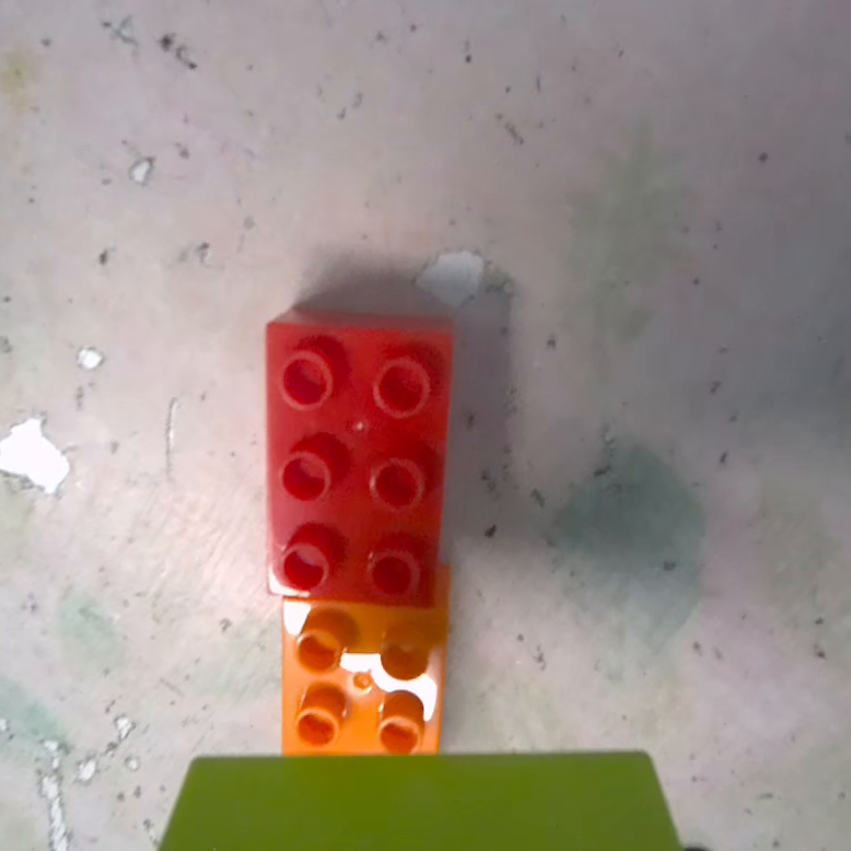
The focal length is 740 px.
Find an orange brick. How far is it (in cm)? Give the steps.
Pixel: (363, 656)
Opposite edges: (283, 660), (444, 660)
Apparent size = 444 - 283 = 161 px
Real size ≈ 3.1 cm
Distance = focal length * real size / apparent size = 740 * 3.1 / 161 = 14.2 cm
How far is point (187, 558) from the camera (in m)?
0.161
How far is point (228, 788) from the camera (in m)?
0.091
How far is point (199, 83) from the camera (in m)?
0.134
